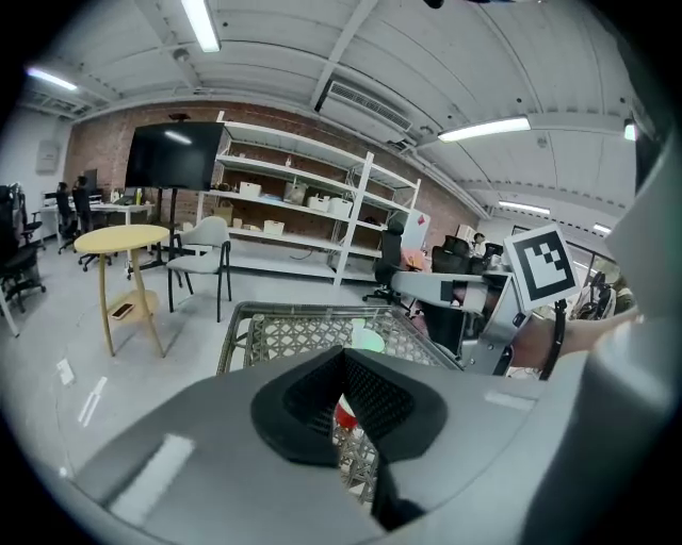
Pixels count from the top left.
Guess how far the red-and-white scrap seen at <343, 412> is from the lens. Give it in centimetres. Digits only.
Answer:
19.0
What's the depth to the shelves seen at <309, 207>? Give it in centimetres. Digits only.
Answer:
194.4
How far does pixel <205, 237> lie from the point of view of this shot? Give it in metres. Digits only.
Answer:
1.199
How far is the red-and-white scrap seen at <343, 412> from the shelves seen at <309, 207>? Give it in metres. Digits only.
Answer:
2.060
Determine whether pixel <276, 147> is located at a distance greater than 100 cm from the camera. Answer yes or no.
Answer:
yes
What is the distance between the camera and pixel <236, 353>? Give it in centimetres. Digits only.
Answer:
31.3
